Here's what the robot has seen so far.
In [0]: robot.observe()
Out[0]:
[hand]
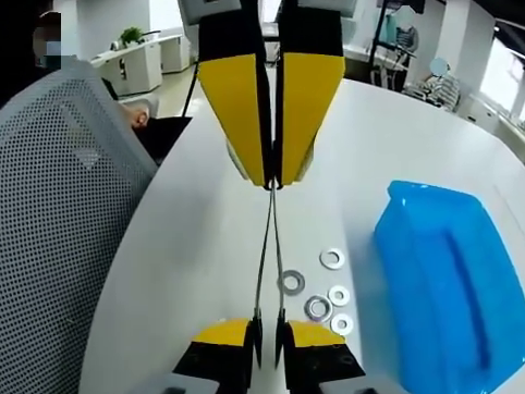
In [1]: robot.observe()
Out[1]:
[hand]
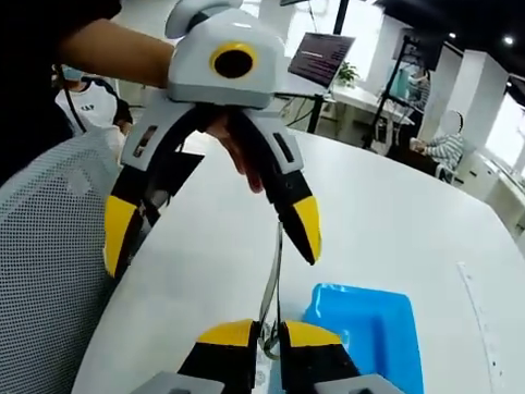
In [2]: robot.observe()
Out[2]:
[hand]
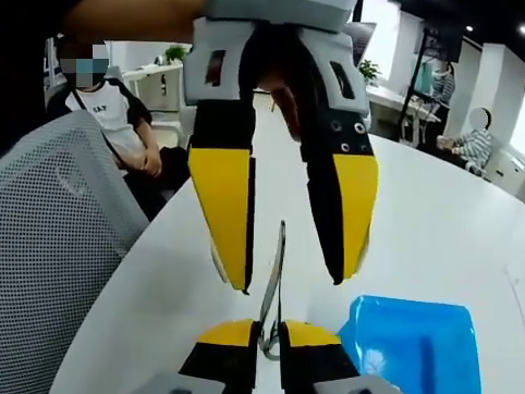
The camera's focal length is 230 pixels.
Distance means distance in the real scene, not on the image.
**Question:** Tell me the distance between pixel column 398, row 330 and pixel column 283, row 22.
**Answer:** 24 cm

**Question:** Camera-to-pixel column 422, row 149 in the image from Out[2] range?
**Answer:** Approximately 173 cm.

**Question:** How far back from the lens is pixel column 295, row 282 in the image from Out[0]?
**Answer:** It's about 15 cm away.

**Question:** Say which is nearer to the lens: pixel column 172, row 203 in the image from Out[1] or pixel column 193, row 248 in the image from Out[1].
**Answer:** Should be pixel column 193, row 248 in the image from Out[1].

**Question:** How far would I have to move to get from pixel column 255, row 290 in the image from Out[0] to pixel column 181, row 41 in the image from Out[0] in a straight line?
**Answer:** My estimate is 411 cm.

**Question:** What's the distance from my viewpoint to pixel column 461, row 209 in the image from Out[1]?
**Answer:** 55 cm.

